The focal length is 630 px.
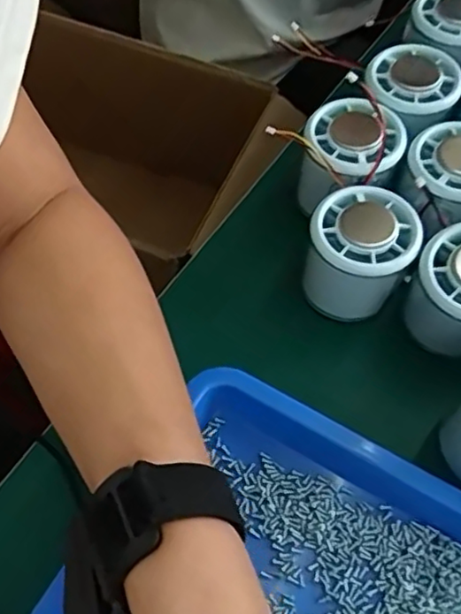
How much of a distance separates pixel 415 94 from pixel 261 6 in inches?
12.56

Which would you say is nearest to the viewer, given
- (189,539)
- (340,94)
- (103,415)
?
(189,539)

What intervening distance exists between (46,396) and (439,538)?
0.20 meters

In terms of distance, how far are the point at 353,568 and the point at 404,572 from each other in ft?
0.08

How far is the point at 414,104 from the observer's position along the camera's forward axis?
396 mm

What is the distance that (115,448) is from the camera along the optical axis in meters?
0.23

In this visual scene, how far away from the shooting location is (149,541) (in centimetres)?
20.5

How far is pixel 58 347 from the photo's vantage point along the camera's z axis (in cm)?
27.5

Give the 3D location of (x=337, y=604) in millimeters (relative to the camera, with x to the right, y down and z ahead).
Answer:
(50, 143, 300)

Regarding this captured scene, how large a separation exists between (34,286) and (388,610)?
22.6 cm

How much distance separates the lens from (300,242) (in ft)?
1.36

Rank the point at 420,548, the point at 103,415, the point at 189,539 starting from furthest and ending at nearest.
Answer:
the point at 420,548 → the point at 103,415 → the point at 189,539

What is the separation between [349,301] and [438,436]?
0.281 ft

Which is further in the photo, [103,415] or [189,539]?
[103,415]

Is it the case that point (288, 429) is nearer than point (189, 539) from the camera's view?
No

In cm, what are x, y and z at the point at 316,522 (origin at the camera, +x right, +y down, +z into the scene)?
(4.2, 10.9, 31.9)

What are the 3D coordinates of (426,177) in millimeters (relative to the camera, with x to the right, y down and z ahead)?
(105, -69, 363)

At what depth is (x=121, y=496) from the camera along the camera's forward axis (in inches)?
8.53

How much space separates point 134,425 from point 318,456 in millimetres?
128

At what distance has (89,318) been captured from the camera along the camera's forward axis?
27.4 cm

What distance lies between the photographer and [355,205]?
0.35 metres

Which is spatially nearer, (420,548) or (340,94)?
(420,548)

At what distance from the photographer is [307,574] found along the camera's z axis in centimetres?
30.6
